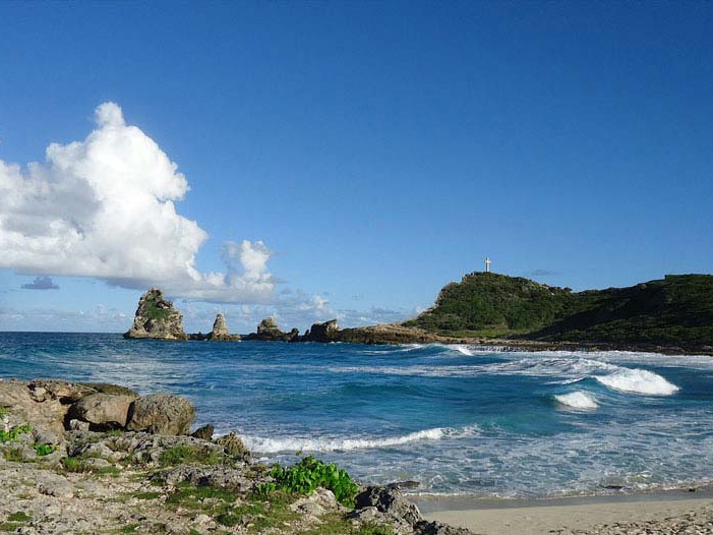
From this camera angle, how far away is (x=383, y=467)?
14.9 m

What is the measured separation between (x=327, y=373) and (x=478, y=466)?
1312 inches

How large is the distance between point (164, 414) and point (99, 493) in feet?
24.7

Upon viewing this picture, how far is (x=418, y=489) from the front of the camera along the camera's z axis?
12.8 meters

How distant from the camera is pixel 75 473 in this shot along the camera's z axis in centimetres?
989

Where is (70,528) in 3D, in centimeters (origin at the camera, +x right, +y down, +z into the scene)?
(-351, 321, 708)

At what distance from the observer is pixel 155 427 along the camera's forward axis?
52.2 feet

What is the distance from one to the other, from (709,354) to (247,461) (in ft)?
224

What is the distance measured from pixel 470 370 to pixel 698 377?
16.8 m

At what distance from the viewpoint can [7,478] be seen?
28.4 feet

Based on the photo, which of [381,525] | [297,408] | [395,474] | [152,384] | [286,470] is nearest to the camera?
[381,525]

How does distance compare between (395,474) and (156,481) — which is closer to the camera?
(156,481)

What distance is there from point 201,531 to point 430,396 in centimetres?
2443

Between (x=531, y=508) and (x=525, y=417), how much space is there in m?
12.3

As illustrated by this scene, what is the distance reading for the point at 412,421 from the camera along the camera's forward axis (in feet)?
73.5

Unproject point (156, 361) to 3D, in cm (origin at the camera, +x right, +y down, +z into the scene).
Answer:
(-2133, 1005, 6146)

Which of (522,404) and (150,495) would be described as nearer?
(150,495)

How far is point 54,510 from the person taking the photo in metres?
7.62

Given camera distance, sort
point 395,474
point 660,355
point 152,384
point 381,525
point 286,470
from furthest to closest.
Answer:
1. point 660,355
2. point 152,384
3. point 395,474
4. point 286,470
5. point 381,525

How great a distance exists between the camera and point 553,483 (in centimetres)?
1333

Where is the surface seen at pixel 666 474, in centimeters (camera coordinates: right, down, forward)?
(747, 499, 1411)

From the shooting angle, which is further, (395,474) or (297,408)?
(297,408)

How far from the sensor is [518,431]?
20.3m
